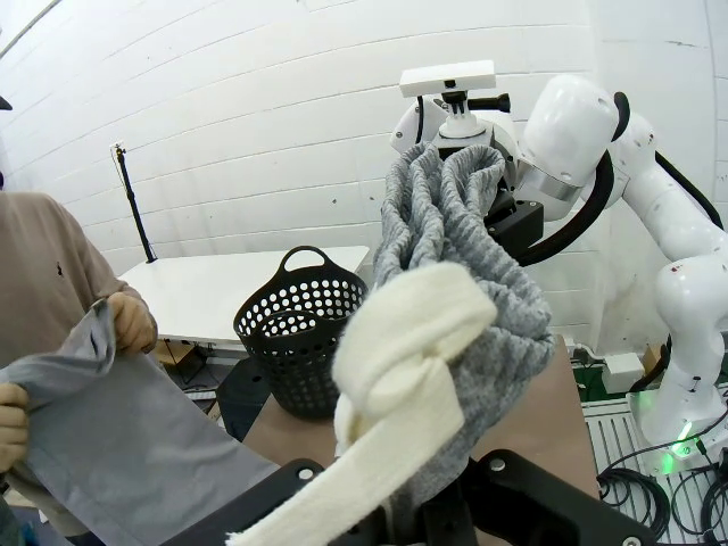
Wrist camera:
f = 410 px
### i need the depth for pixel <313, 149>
~1.66 metres

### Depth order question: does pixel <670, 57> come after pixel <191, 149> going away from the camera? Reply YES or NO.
NO

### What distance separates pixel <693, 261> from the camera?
~0.45 metres

